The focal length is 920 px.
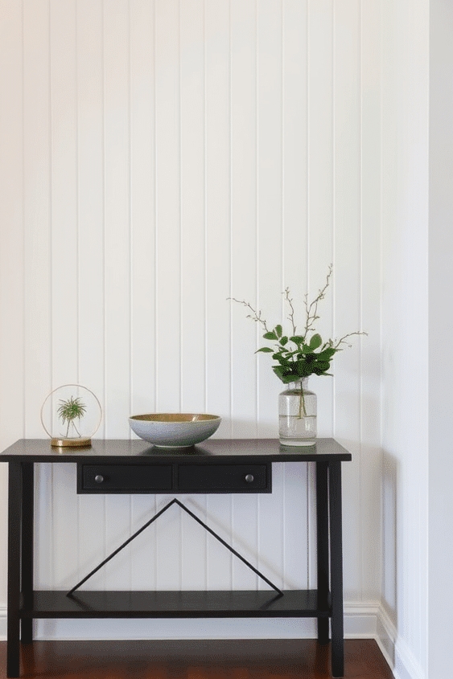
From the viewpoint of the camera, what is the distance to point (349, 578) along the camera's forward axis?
3.72 meters

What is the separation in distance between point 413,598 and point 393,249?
125 centimetres

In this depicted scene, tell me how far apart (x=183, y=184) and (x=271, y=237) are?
0.41 metres

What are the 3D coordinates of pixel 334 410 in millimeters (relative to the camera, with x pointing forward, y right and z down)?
(3702, 427, 282)

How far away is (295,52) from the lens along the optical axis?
12.1ft

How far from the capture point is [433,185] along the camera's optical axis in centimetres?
290

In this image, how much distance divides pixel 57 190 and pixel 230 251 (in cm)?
73

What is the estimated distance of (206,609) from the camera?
335 cm

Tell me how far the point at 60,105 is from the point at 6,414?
124cm

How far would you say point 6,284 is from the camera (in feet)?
11.9

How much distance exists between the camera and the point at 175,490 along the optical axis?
3.28 m

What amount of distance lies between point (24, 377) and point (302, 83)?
63.2 inches

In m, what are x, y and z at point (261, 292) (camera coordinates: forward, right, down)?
(3.68, 0.14, -0.19)

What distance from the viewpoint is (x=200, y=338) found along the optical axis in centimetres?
366

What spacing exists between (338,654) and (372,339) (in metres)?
1.20

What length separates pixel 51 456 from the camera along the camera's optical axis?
322 cm

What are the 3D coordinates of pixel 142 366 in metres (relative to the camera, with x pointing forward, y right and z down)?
(3.65, -0.33, 0.11)

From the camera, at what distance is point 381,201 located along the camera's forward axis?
3659 mm
